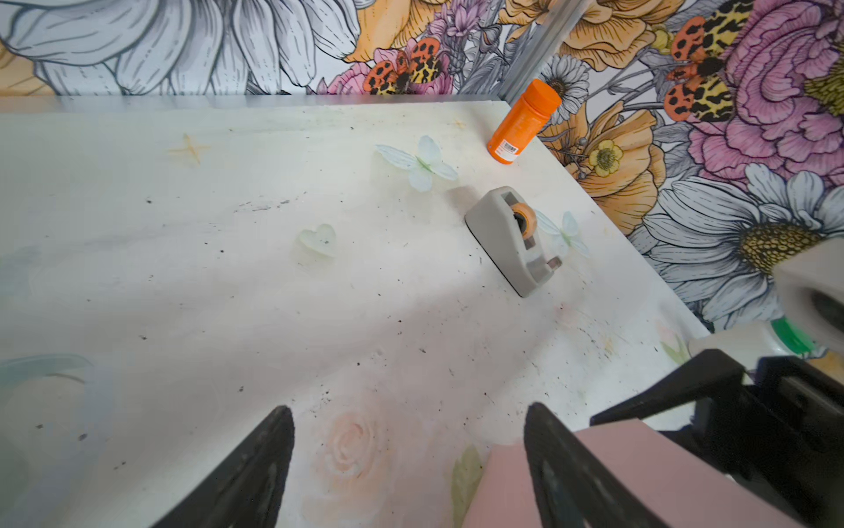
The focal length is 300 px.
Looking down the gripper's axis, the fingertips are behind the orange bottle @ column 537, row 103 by 39.5 centimetres.
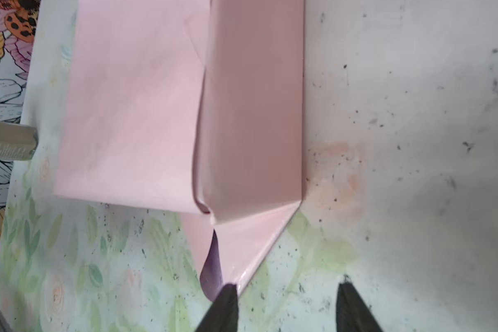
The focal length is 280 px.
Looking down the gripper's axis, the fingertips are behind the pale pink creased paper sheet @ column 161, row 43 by 7.2 centimetres.
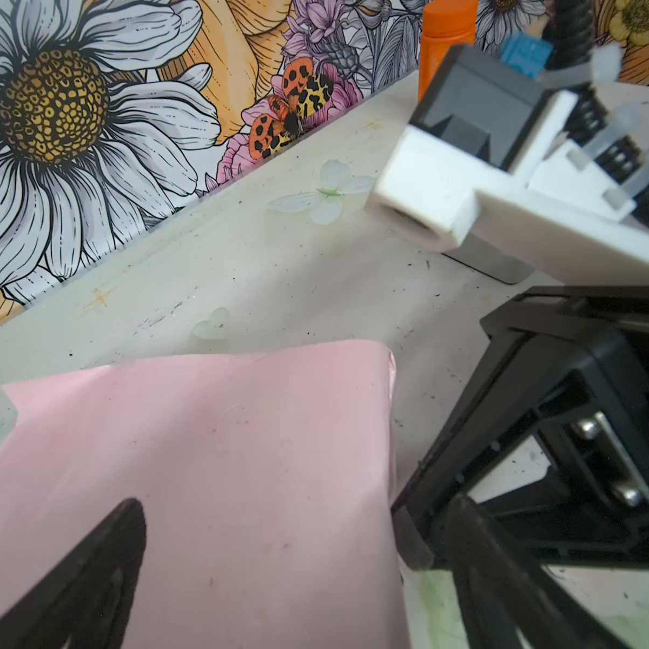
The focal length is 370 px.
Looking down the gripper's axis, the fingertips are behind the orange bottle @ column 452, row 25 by 37.1 centimetres.
